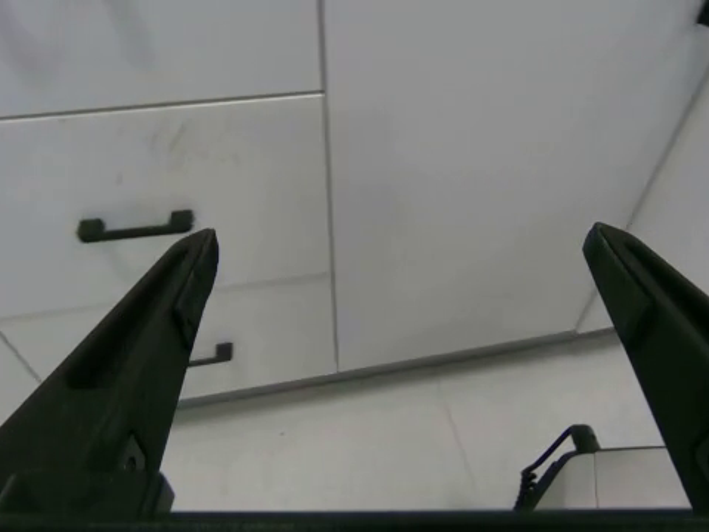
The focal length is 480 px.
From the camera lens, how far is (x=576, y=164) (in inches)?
20.50

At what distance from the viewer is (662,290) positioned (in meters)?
0.101

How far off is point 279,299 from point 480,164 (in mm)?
269

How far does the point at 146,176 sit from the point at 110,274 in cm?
12.7

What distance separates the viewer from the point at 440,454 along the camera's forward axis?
0.724 m

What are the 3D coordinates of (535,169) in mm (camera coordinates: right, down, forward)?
(195, -103, 512)

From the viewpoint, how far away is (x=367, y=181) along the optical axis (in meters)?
0.476

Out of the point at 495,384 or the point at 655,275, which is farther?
the point at 495,384

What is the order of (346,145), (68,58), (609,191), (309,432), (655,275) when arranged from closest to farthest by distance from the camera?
(655,275) < (68,58) < (346,145) < (609,191) < (309,432)

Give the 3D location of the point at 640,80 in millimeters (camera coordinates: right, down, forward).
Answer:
(280, -181, 462)

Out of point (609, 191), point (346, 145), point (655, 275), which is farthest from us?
point (609, 191)

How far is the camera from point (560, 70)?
435 millimetres

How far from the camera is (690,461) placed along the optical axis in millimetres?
89

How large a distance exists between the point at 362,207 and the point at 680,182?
1.220 ft

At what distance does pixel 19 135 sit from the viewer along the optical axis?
38.7 cm

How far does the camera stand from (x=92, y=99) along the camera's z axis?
1.242ft

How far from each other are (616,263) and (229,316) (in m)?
0.506

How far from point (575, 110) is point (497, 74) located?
103mm

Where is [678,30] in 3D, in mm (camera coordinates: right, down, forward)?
(298, -217, 432)

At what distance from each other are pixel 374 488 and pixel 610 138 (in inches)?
21.63

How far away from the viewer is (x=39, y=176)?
1.354 feet

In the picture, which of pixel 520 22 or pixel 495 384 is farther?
pixel 495 384

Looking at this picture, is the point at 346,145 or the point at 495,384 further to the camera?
the point at 495,384
